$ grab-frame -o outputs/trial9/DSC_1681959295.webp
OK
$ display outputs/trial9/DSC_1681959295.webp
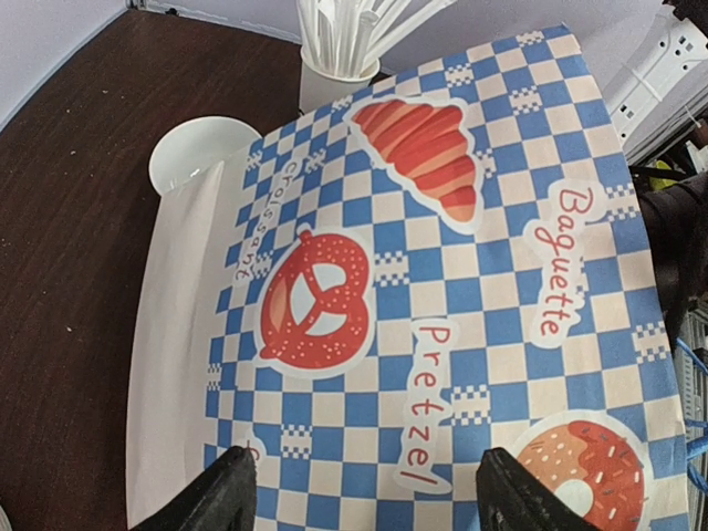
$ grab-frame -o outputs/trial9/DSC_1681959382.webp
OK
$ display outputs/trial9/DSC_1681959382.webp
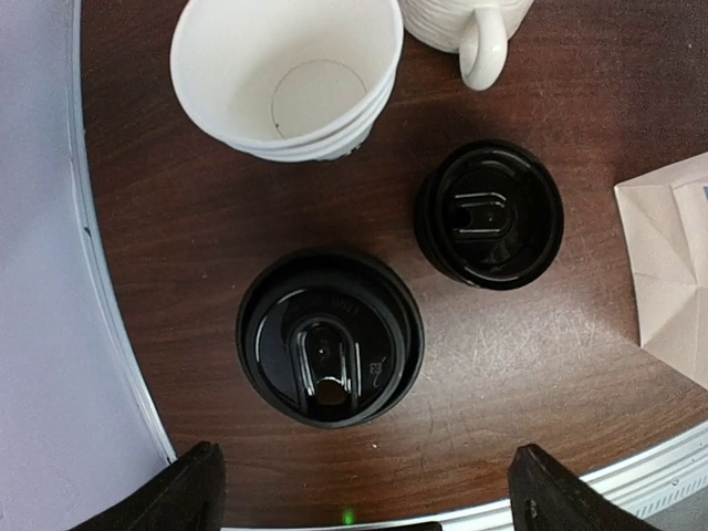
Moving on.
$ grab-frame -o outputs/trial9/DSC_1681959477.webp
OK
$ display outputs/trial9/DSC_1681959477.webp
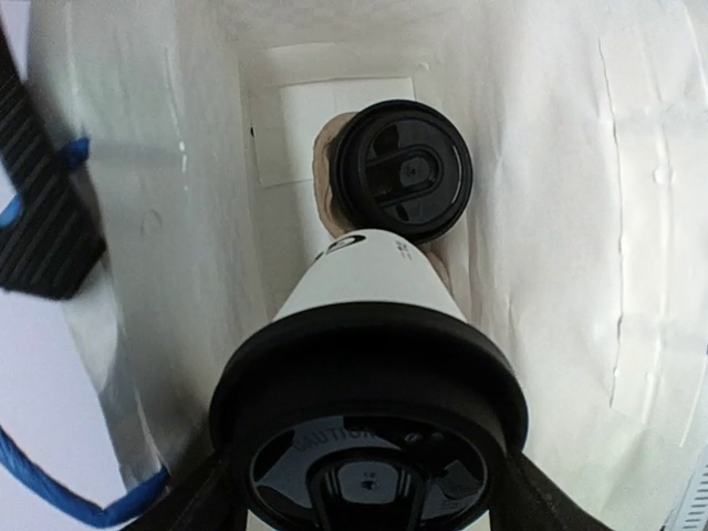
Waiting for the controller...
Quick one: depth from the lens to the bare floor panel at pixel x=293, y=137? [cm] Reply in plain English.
About 28.7 cm.

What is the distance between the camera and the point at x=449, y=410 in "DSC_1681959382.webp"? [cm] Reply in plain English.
29.2 cm from the camera.

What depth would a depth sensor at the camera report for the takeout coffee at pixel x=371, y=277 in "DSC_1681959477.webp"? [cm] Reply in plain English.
Roughly 10.7 cm.

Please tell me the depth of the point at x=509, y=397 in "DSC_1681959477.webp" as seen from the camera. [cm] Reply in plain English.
Maybe 8.4 cm.

